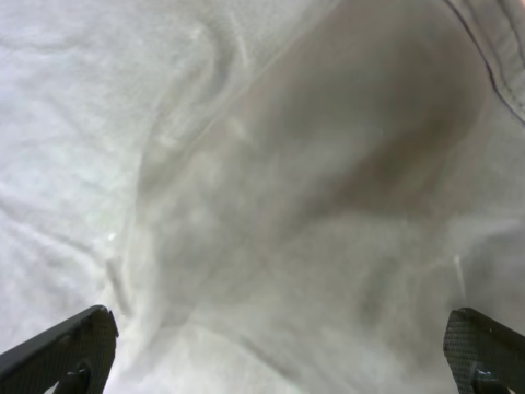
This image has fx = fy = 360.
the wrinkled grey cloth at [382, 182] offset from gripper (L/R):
1.4 inches right
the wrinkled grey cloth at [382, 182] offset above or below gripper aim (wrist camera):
0.9 inches up
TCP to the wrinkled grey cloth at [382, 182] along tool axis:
1.8 inches
